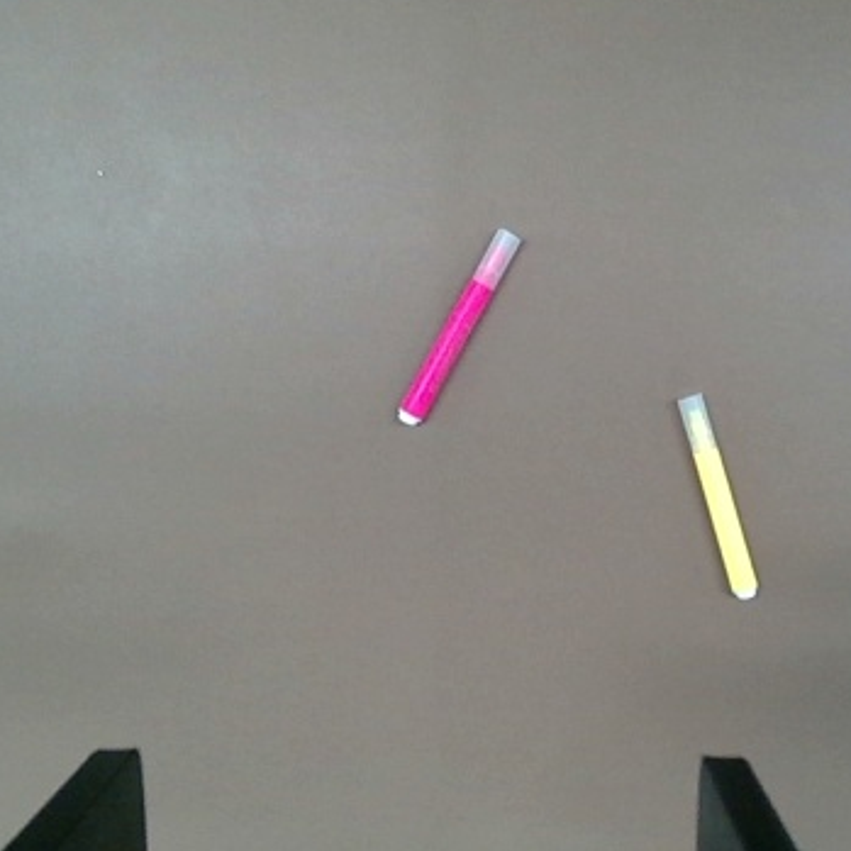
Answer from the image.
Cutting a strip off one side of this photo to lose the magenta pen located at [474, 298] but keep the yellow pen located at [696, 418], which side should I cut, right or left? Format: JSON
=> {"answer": "left"}
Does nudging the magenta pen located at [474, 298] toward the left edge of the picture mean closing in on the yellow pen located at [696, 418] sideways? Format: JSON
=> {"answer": "no"}
